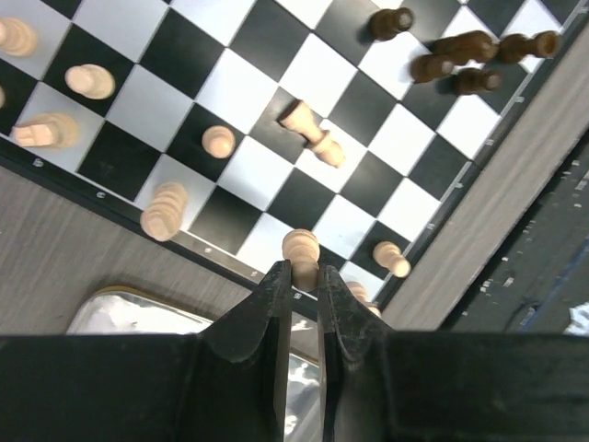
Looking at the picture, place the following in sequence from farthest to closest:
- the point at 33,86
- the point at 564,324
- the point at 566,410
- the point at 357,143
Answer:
the point at 564,324 → the point at 357,143 → the point at 33,86 → the point at 566,410

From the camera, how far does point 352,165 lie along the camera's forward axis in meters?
0.234

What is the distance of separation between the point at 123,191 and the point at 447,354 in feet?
0.686

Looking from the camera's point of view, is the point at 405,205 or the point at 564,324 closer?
the point at 405,205

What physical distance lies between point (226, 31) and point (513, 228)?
0.242 metres

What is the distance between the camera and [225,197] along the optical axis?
0.737ft

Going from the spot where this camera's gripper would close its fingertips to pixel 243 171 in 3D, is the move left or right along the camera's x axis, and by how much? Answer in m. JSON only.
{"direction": "left", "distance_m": 0.031}

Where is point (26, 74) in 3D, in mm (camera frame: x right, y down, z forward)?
(-125, -69, 189)

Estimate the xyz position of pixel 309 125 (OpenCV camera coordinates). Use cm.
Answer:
(0.8, -5.0, 20.9)

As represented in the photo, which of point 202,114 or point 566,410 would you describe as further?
point 202,114

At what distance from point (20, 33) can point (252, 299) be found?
0.165m

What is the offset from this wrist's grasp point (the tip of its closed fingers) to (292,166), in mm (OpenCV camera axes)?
(-4, -50, 78)

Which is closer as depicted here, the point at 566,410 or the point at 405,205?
the point at 566,410

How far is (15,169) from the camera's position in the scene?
0.201m

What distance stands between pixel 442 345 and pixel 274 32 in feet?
0.668

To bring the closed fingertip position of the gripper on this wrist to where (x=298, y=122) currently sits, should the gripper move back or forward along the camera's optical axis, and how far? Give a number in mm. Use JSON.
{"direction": "forward", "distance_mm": 56}

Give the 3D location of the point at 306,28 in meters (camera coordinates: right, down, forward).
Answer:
(0.006, -0.101, 0.207)

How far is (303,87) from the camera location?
215 millimetres

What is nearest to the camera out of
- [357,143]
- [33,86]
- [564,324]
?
[33,86]

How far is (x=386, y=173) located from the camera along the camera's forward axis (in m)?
0.240

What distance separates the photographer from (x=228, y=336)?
0.260 feet

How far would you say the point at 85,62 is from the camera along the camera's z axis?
0.192 metres

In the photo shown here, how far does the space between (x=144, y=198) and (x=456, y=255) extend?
21.7 cm

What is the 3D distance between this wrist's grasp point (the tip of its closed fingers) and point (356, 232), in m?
0.106

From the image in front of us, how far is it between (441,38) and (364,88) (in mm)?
53

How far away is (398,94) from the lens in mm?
227

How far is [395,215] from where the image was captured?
0.821 feet
